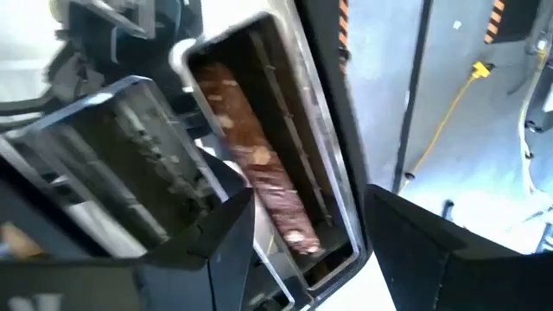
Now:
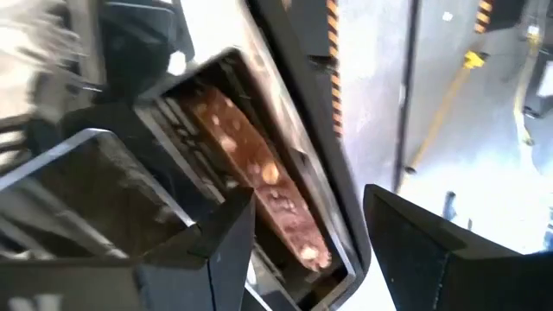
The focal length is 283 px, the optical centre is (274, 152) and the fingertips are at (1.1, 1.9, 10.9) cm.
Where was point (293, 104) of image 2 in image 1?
[317, 78]
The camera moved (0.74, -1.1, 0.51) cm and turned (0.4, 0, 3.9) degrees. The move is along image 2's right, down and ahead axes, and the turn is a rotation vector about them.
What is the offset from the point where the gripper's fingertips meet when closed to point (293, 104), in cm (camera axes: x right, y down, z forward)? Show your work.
In image 1: (317, 78)
Lens distortion: small
Without the rotation = (317, 78) rotated by (-0.4, 0, -3.9) degrees = (312, 77)
Disparity in y = 77 - 104 = -27 px
Pixels from centre = 77 - 152 = -75 px
Depth = (focal length * move down - pixels from centre * move ahead) / disparity = (283 * (-1.1) - (-75) * 0.51) / (-27) = (-311.3 - (-38.25)) / (-27) = -273.05 / (-27) = 10.1 cm
Right of the camera = (x - centre x) * depth / focal length = (293 - 274) * 10.1 / 283 = 0.7 cm
Down from the camera = (y - centre y) * depth / focal length = (104 - 152) * 10.1 / 283 = -1.7 cm
From the fingertips = (right, down, depth) - fingertips = (0.7, -1.7, 10.1) - (1.1, 1.9, 10.9) = (-0.4, -3.6, -0.8) cm
Is that point where the fingertips would close? no
